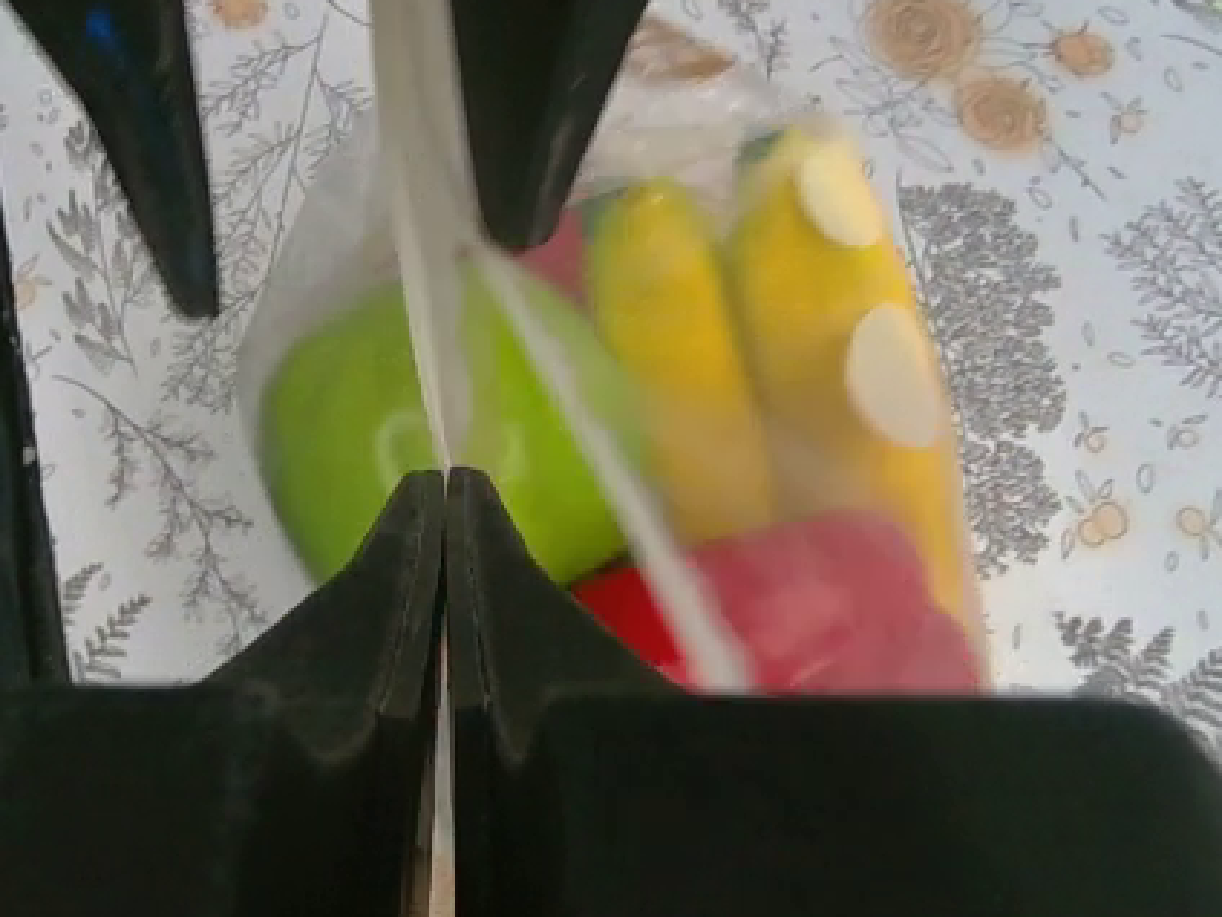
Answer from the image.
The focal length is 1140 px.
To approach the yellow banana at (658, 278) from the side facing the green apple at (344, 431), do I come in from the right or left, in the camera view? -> left
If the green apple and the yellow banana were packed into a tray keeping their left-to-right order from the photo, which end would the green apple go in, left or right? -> left
